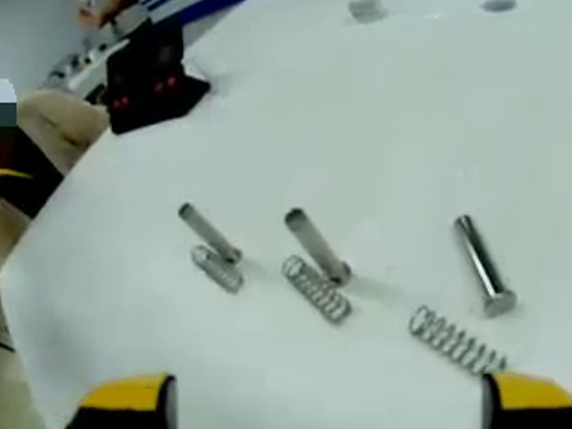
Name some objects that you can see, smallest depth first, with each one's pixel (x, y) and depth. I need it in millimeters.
- metal pin: [497, 297]; 161 mm
- metal spring: [468, 352]; 163 mm
- metal pin: [334, 268]; 215 mm
- metal spring: [310, 283]; 227 mm
- metal pin: [187, 213]; 236 mm
- metal spring: [222, 272]; 260 mm
- black electronic device: [147, 81]; 534 mm

